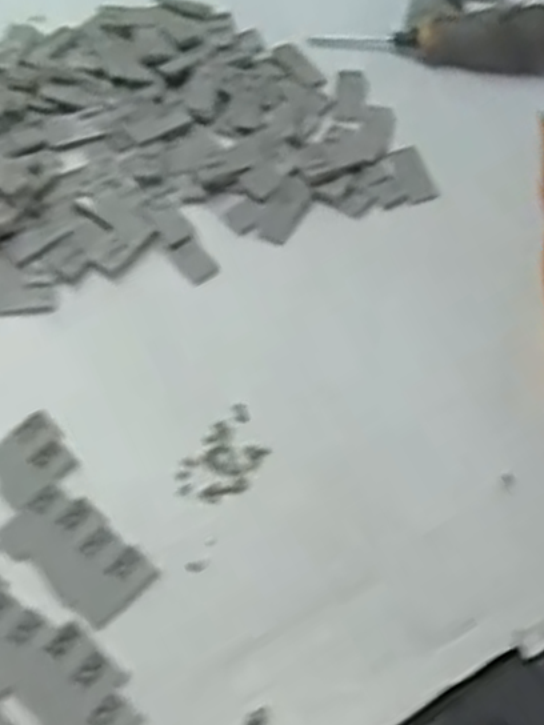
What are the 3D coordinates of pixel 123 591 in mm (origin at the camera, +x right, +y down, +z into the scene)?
(-51, 77, 360)

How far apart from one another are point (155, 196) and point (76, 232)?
0.038 metres

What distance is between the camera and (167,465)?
0.385 meters

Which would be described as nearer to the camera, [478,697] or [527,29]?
[478,697]

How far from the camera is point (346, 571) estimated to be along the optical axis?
357 mm

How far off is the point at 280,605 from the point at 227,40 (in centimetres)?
28.2

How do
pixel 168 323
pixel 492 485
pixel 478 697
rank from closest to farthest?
pixel 478 697 < pixel 492 485 < pixel 168 323

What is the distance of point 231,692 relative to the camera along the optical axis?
1.115 ft

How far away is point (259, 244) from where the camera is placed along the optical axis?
43.2 centimetres

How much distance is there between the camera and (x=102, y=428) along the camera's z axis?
15.39 inches

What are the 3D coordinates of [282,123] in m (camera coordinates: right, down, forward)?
(0.005, -0.110, 0.461)

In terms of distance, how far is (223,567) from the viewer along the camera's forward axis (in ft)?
1.193

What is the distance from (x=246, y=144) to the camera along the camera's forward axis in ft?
1.498

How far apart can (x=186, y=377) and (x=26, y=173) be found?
0.120 meters

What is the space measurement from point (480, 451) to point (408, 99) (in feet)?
0.611

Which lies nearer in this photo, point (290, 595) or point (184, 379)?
point (290, 595)

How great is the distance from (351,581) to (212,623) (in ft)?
0.160

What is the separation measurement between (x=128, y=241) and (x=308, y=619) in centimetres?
17.6

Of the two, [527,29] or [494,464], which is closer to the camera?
[494,464]

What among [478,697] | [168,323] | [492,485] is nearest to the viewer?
[478,697]

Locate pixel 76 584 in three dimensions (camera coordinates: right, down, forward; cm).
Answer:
(-6.7, 7.6, 36.2)

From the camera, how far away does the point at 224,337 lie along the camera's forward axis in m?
0.411

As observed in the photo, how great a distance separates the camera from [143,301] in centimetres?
42.2
